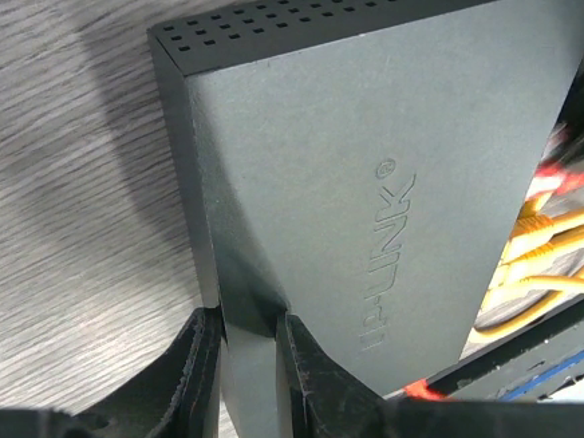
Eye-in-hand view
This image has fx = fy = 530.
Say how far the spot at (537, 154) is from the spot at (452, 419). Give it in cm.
roughly 13.3 cm
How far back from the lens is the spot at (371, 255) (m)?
roughly 0.147 m
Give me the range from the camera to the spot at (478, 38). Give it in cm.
roughly 11.4 cm
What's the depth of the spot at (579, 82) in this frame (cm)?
roughly 15.8 cm
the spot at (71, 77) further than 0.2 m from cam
no
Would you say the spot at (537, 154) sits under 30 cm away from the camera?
yes
